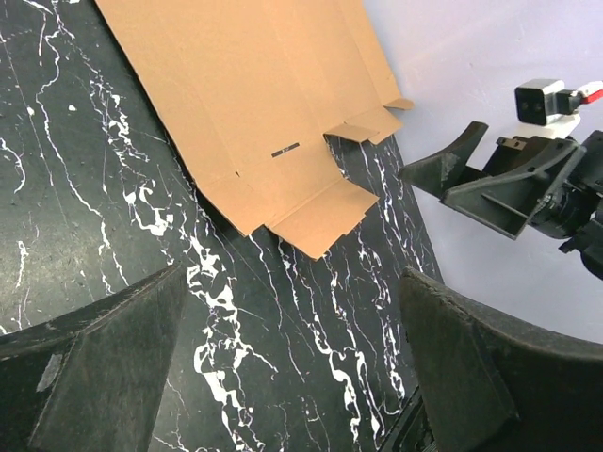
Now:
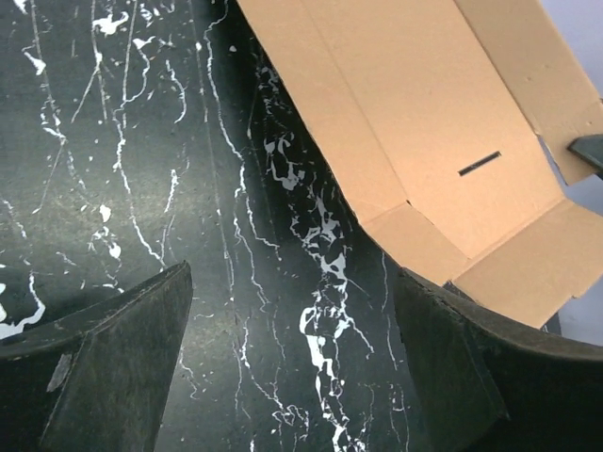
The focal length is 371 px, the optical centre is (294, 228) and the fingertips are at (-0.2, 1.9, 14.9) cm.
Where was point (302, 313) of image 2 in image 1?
[195, 352]
